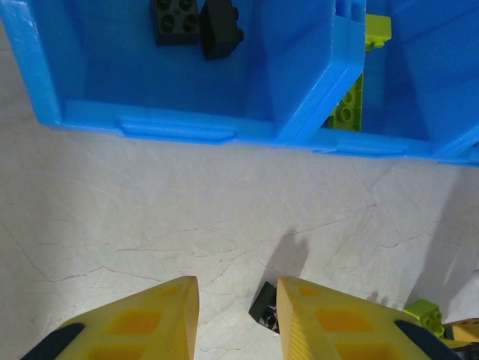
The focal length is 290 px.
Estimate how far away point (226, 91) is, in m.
0.24
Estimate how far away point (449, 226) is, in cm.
34.6
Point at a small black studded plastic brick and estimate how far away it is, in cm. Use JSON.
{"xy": [175, 16], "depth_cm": 21.1}
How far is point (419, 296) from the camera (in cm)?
33.1
